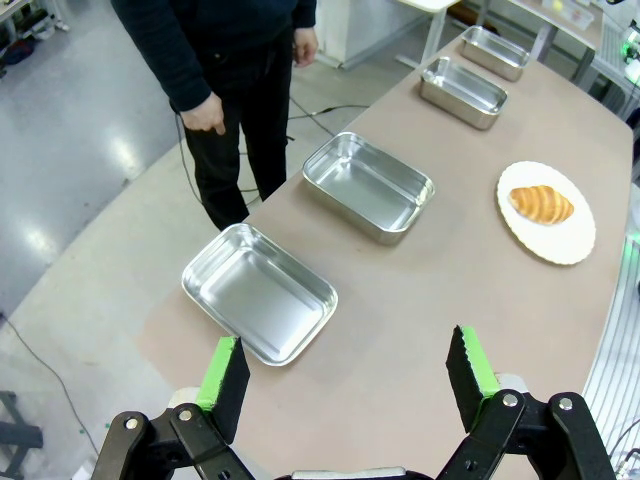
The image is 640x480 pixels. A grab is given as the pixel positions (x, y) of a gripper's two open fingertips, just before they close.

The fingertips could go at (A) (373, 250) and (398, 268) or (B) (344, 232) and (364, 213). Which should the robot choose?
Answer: B

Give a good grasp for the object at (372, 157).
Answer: [[310, 212], [348, 199]]

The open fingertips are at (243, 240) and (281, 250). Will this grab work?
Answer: No

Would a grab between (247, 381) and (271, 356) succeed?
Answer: No

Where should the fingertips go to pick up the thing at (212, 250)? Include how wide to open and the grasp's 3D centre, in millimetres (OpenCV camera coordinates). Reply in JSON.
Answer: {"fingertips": [[259, 264], [281, 238]], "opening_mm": 49, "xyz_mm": [-69, 8, 502]}

